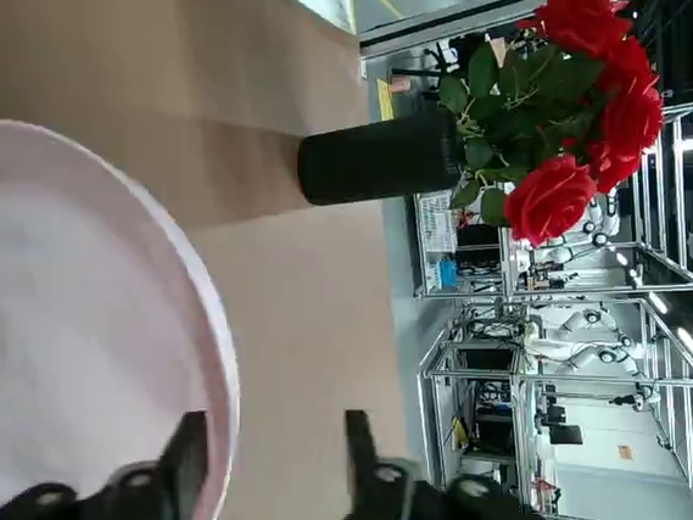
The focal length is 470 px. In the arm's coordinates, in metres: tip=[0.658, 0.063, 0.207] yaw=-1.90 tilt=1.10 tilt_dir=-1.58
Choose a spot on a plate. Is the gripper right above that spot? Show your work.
Plate: pixel (50, 322)
Spot straight below the gripper: (163, 416)
Gap right in the image ≈ -0.019 m
Gap up in the image ≈ 0.037 m
Image right, in the arm's axes = (cos(yaw), sin(yaw)) = (cos(-1.90), sin(-1.90)) = (-0.323, -0.946)
Image up, in the arm's axes = (-sin(yaw), cos(yaw)) = (0.946, -0.323)
Move = gap right × image right + gap up × image up = -0.019 × (-0.323, -0.946) + 0.037 × (0.946, -0.323) = (0.041, 0.006) m
New position = tip + move = (0.658, 0.063) + (0.041, 0.006) = (0.699, 0.069) m
Distance to move = √(0.041² + 0.006²) = 0.041 m
Lined up (within 0.02 m)? 0.041 ≥ 0.02, so no
